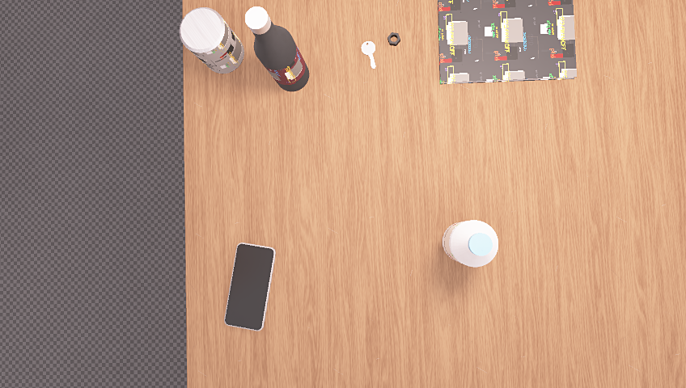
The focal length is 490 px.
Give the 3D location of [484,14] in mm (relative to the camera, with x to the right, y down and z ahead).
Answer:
(237, -300, 823)

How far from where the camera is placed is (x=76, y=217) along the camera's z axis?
187.2cm

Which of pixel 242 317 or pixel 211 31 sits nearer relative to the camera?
pixel 211 31

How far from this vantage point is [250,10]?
24.88 inches

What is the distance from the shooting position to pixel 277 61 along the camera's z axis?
0.713 meters

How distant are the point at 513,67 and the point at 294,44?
0.365 meters

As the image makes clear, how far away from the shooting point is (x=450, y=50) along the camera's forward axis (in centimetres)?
82.4

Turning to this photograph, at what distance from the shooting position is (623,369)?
0.769 m

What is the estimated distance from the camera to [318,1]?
0.866 metres

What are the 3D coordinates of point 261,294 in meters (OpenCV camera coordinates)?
(-0.137, 0.170, 0.826)

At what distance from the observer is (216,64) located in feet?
2.688

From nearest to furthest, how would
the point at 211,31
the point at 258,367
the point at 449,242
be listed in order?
the point at 449,242, the point at 211,31, the point at 258,367

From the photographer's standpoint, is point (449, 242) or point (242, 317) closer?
point (449, 242)

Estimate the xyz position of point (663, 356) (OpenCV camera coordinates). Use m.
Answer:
(0.500, 0.254, 0.765)

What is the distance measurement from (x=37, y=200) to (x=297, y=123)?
1.521 m

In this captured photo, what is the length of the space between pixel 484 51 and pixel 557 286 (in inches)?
15.87

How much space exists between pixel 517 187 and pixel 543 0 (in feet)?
1.030

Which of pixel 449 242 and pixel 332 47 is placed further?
pixel 332 47

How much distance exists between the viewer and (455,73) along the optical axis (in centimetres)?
82.0

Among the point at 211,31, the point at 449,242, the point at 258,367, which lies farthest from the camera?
the point at 258,367

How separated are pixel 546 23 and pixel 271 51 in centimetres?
46.0

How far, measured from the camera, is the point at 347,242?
82.7 centimetres

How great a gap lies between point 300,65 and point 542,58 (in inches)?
15.63
